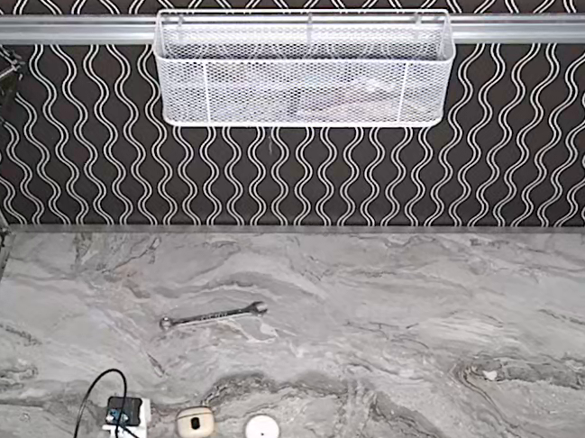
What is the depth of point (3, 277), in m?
1.164
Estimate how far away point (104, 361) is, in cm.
105.4
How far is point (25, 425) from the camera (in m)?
0.986
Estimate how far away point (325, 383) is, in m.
1.028
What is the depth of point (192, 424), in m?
0.961
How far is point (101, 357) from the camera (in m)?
1.063
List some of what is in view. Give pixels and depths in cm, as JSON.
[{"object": "steel combination wrench", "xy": [252, 305], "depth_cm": 111.8}]
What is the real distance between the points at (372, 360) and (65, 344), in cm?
48.9
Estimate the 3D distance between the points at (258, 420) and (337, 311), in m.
0.247
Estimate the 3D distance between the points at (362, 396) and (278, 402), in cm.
12.8
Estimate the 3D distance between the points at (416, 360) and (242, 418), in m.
0.290
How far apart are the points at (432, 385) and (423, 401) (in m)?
0.032
